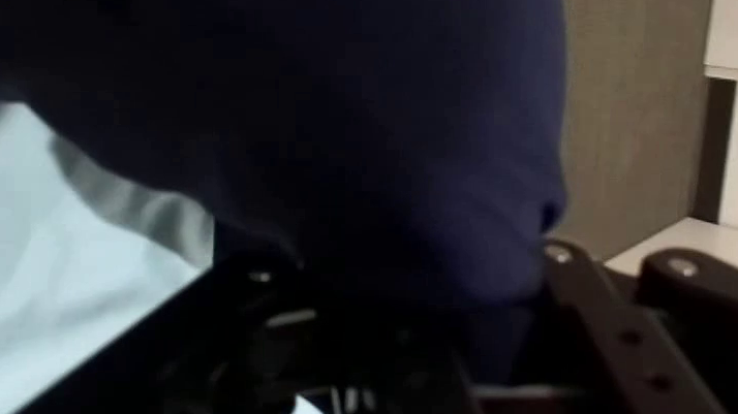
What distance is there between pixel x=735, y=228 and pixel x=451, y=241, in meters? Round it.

2.84

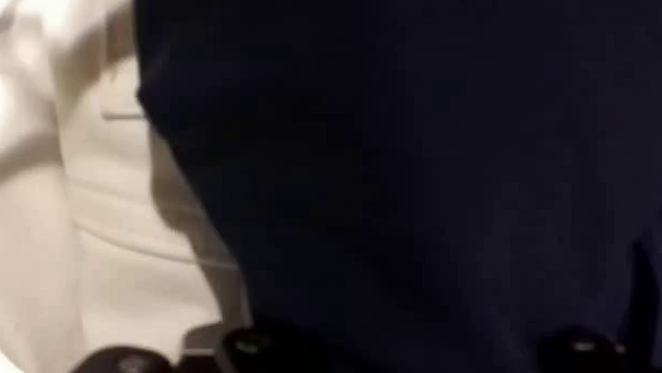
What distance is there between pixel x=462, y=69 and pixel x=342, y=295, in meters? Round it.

0.04

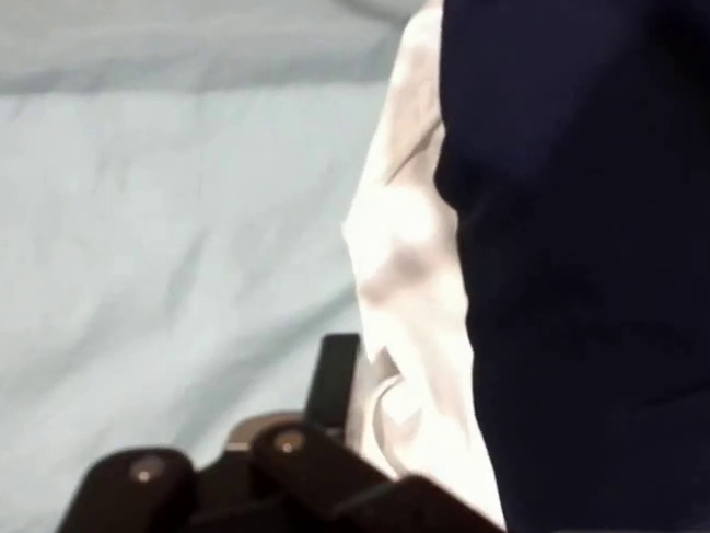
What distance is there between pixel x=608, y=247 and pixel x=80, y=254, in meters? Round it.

0.30

